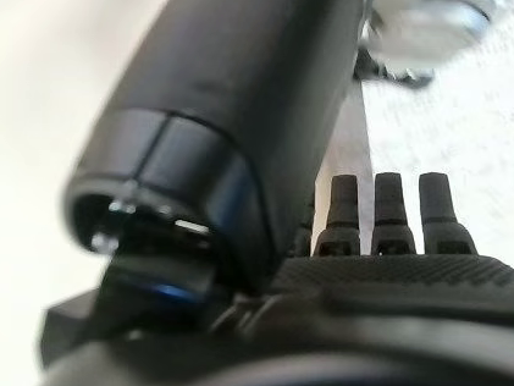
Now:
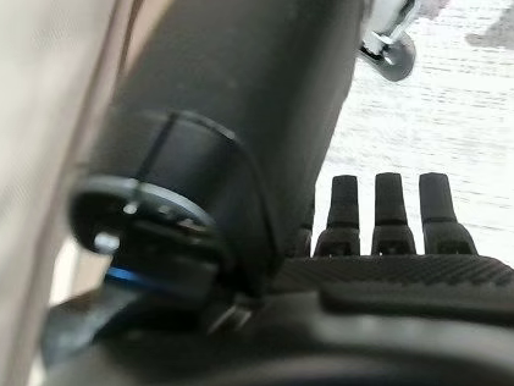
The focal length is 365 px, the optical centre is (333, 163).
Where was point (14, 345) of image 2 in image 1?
out of view
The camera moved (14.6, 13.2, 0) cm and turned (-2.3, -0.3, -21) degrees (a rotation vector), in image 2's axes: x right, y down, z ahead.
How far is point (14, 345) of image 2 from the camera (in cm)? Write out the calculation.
Same point in image 1: out of view, so can't triangulate
Depth by eye ≈ 36.5 cm
